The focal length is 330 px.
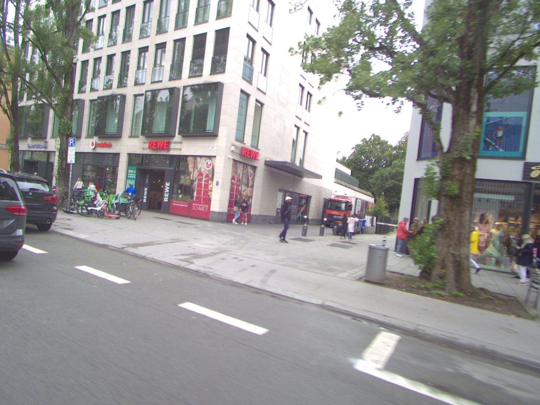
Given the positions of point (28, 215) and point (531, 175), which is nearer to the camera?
point (28, 215)

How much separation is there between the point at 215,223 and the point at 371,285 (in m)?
12.7

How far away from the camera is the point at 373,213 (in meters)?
37.2

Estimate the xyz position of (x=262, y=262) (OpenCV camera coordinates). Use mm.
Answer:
(-213, 1566, 9074)

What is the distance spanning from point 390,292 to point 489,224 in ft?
33.1

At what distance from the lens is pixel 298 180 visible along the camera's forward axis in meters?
30.1

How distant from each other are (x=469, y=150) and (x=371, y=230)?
26.7 m

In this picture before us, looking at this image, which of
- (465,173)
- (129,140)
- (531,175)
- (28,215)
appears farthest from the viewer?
(129,140)

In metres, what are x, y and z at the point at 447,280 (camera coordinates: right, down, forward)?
(4.15, 1.76, 7.95)

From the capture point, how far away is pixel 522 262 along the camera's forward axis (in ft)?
35.3

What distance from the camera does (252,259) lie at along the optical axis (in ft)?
30.4

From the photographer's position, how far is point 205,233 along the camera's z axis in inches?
564

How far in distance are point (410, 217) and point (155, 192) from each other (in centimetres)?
2013

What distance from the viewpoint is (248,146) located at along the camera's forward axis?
2240 cm

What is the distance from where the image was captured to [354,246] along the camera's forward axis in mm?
16657

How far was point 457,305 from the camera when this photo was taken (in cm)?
678

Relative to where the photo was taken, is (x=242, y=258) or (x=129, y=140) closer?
(x=242, y=258)

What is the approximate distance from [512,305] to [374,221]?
28.5 metres

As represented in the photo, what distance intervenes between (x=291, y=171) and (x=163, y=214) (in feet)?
38.1

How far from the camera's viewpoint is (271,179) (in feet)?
84.3

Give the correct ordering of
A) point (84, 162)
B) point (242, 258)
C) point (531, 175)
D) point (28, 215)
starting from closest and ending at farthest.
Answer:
1. point (28, 215)
2. point (242, 258)
3. point (531, 175)
4. point (84, 162)

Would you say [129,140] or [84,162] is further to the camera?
[84,162]

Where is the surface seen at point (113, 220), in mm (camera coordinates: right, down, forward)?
(-7211, 784, 15006)
